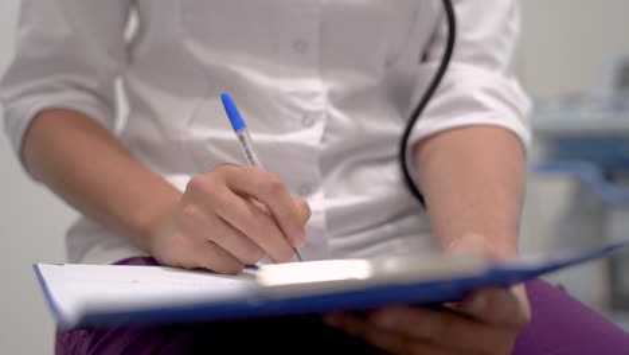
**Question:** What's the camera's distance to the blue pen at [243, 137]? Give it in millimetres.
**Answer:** 837 mm

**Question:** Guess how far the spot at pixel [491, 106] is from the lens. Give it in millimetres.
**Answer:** 1012 mm

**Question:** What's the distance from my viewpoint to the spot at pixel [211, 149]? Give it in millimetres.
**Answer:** 954 mm

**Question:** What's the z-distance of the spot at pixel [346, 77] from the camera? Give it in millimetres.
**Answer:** 1015 mm

